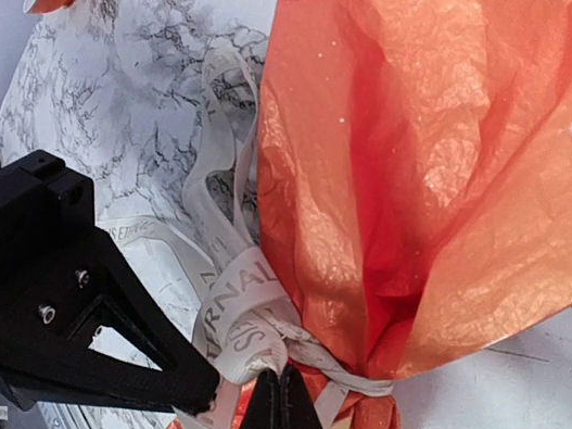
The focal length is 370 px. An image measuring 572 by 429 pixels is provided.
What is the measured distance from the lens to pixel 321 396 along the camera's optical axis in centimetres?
11.4

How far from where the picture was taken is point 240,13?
21.2cm

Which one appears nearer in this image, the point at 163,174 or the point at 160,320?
the point at 160,320

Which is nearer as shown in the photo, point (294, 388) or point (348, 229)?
point (294, 388)

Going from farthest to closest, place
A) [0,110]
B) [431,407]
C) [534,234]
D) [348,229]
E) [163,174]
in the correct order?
[0,110]
[163,174]
[431,407]
[348,229]
[534,234]

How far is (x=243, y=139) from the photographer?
0.198m

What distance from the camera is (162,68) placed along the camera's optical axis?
0.817 ft

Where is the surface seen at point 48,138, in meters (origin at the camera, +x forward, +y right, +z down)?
(0.364, -0.273, -0.085)

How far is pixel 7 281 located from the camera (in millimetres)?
102

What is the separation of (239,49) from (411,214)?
0.150 metres

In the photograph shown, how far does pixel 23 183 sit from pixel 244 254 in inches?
3.43

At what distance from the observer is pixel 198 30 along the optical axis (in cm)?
23.1

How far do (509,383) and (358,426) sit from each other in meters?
0.061

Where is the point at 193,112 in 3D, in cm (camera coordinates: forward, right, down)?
(22.4, -5.8, -6.4)

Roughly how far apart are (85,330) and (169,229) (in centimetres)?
10.4

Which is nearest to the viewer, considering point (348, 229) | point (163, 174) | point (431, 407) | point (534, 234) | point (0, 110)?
point (534, 234)

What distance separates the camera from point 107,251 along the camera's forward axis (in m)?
0.135

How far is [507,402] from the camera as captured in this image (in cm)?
11.7

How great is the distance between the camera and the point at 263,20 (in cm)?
20.0

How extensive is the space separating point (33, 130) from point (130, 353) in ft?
1.127

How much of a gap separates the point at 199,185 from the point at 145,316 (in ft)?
0.333

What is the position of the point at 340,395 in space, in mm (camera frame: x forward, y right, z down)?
(115, 19, 61)

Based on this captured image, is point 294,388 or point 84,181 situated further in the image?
point 84,181
